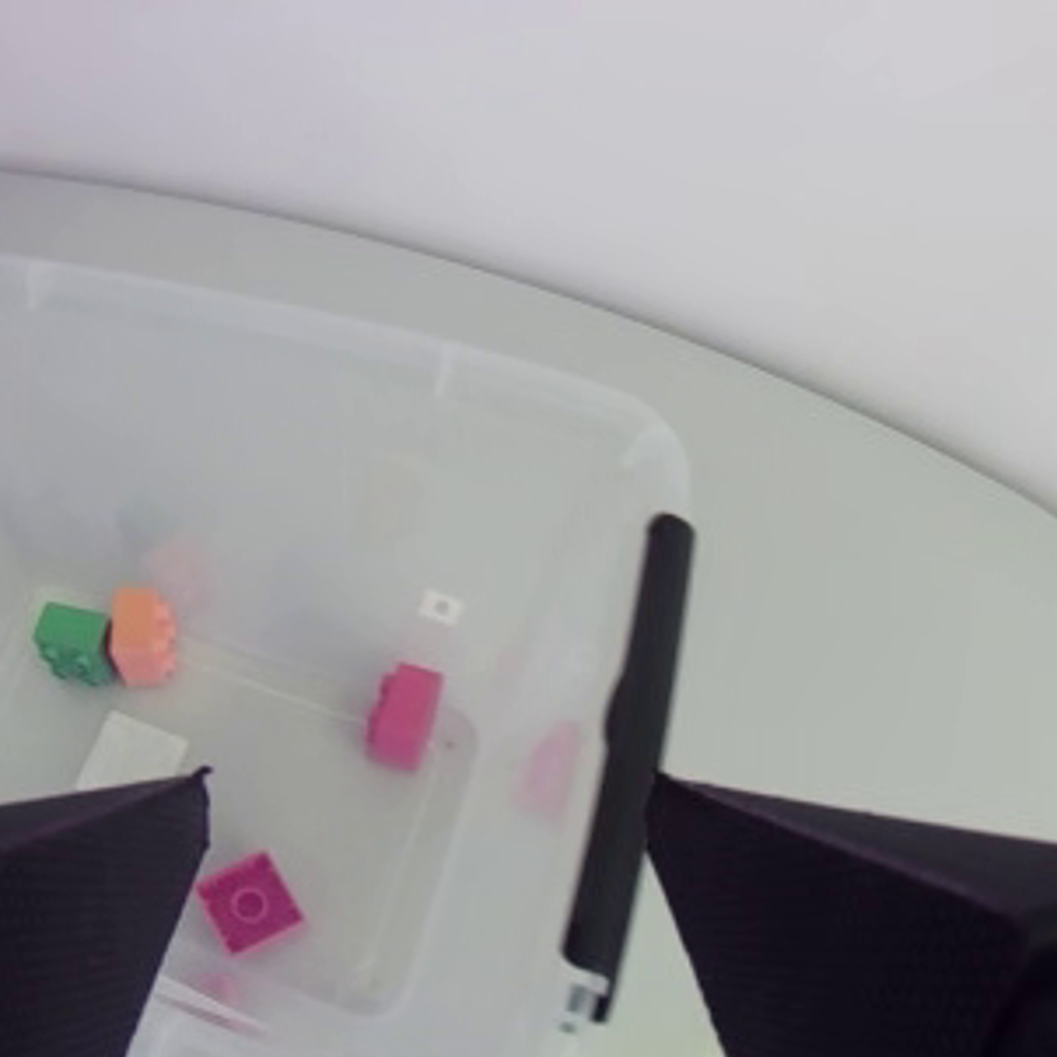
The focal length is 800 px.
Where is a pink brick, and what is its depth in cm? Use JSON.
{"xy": [404, 719], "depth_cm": 31.0}
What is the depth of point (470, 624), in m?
0.29
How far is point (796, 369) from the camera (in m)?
0.51
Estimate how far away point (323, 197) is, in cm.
53.6
